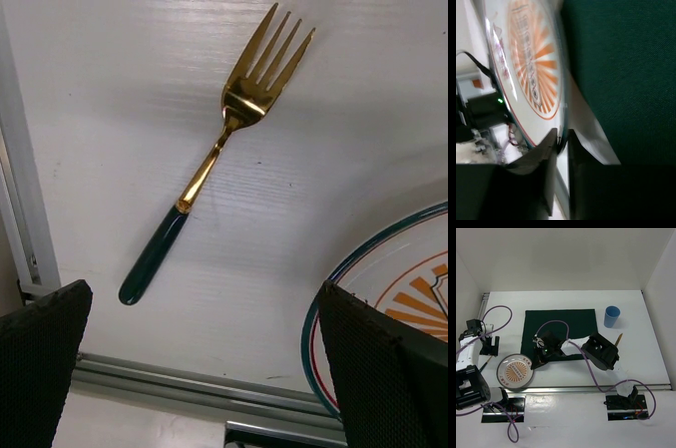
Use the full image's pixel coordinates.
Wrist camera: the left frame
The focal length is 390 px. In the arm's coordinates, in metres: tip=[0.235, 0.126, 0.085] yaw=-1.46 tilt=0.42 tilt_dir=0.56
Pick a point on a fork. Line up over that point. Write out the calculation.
Fork: at (246, 101)
Going straight down, the gripper lands at: (234, 207)
Gap right in the picture ~ 0.005 m
Gap up in the picture ~ 0.057 m
Picture right, in the arm's axes = (cos(yaw), sin(yaw)) = (cos(-1.46), sin(-1.46)) = (0.111, -0.994)
Picture up, in the arm's axes = (-sin(yaw), cos(yaw)) = (0.994, 0.111)
Move = gap right * picture right + gap up * picture up = 0.005 * (0.111, -0.994) + 0.057 * (0.994, 0.111) = (0.057, 0.001) m
Goal = tip + move = (0.235, 0.126) + (0.057, 0.001) = (0.292, 0.127) m
Length of the move = sqrt(0.057**2 + 0.001**2) = 0.057 m
Lined up already (within 0.02 m)? 0.057 >= 0.02, so no
